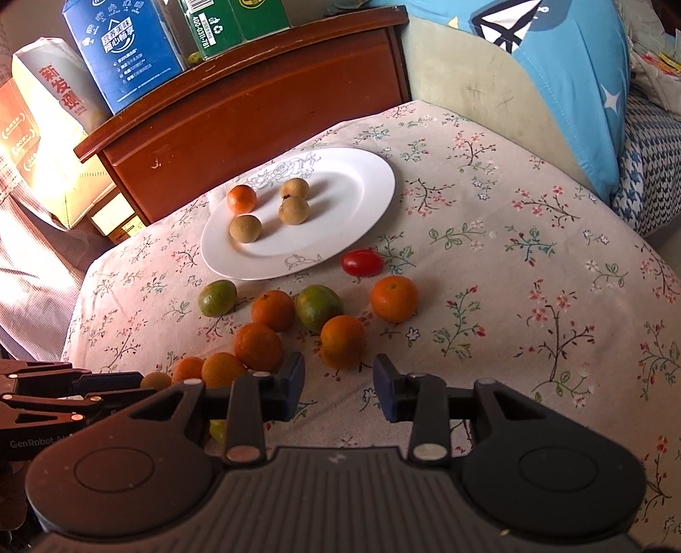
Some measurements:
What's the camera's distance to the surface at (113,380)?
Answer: 18.2 cm.
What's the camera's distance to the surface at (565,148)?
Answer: 21.3 cm.
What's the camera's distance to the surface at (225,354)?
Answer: 18.5 cm.
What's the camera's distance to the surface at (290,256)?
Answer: 25.8 cm.
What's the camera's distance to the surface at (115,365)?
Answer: 24.5 cm.
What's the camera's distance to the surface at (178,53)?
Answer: 34.7 cm.
